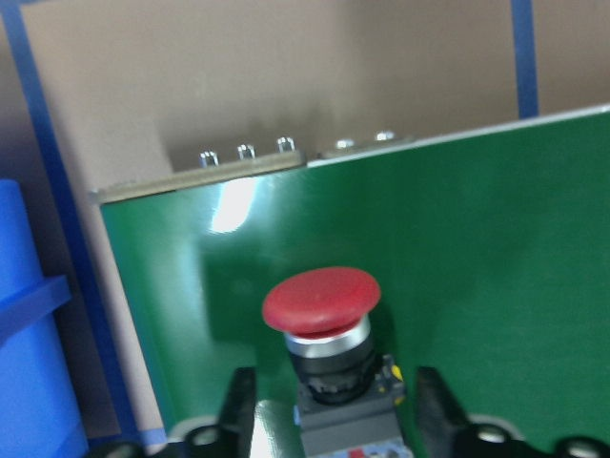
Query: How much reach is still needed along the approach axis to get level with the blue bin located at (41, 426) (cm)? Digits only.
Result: 4.3
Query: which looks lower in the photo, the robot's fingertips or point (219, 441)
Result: point (219, 441)
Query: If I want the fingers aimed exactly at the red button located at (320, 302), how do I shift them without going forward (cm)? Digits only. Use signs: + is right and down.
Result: [-0.8, -3.4]
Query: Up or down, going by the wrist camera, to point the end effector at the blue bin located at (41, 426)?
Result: down
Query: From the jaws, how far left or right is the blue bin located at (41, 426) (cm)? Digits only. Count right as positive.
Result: -13.8
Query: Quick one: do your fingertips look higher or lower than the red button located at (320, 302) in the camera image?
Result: lower
